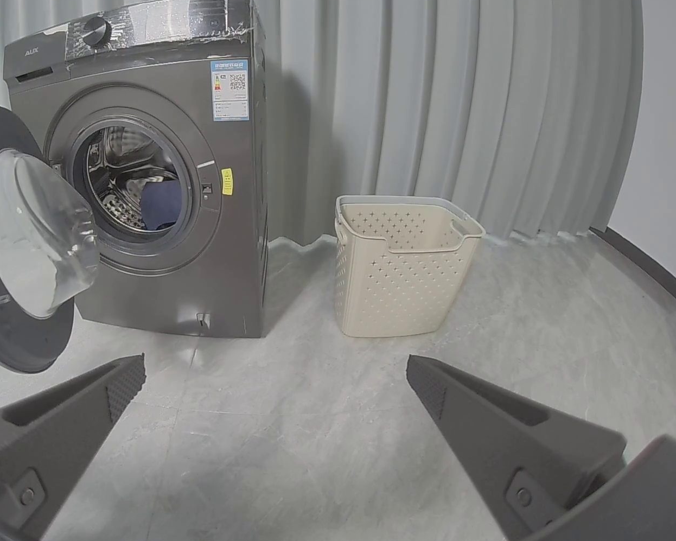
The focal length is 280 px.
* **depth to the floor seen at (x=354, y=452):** 0.590 m
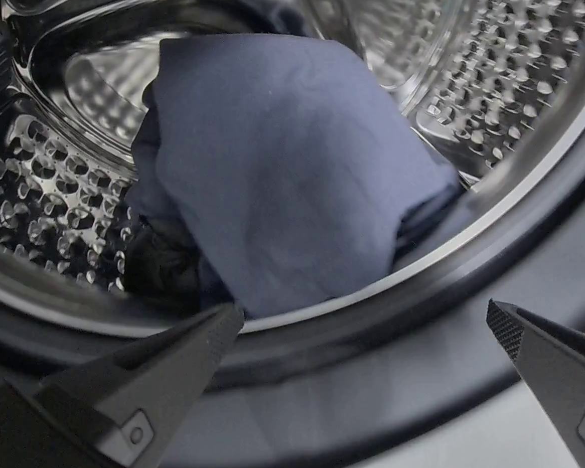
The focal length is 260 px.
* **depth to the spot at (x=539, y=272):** 0.089 m
